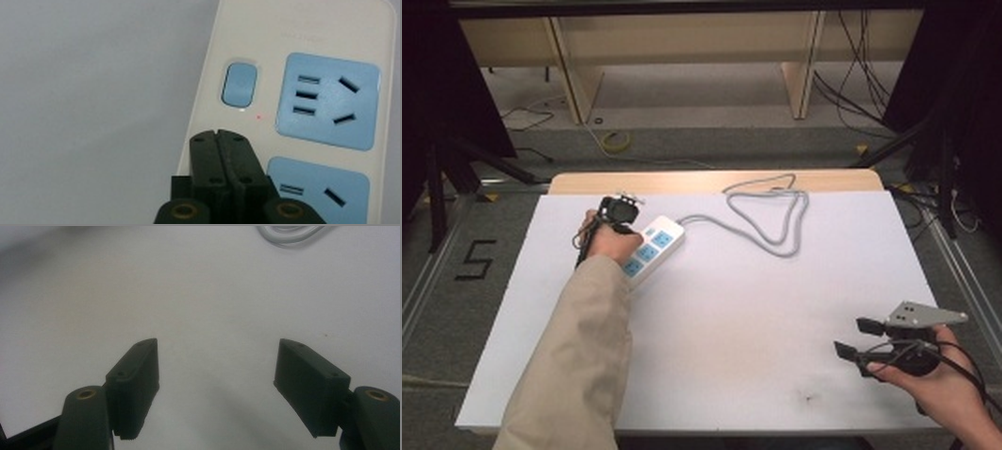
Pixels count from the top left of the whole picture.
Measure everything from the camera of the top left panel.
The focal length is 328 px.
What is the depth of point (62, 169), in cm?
15.5
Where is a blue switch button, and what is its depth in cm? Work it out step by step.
Pixel: (240, 85)
Edges: (224, 81), (254, 87)
Size in the image = sqrt((254 - 224)^2 + (87 - 81)^2) = 31 px
True size ≈ 1.1 cm
Distance = focal length * true size / size in the image = 328 * 1.1 / 31 = 11.6 cm
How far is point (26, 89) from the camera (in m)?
0.170
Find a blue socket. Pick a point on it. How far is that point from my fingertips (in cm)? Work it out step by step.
Where the fingertips would meet: pixel (217, 157), depth ≈ 11.4 cm
Blue socket: pixel (328, 99), depth ≈ 11.9 cm
Forward = object depth - fingertip depth = 11.9 - 11.4 = 0.5 cm
Right of the fingertips ≈ 4.1 cm
Down from the fingertips ≈ -2.0 cm
Distance = sqrt(forward^2 + right^2 + down^2) = sqrt(0.5^2 + 4.1^2 + (-2.0)^2) = 4.6 cm
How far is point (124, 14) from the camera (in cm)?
17.7
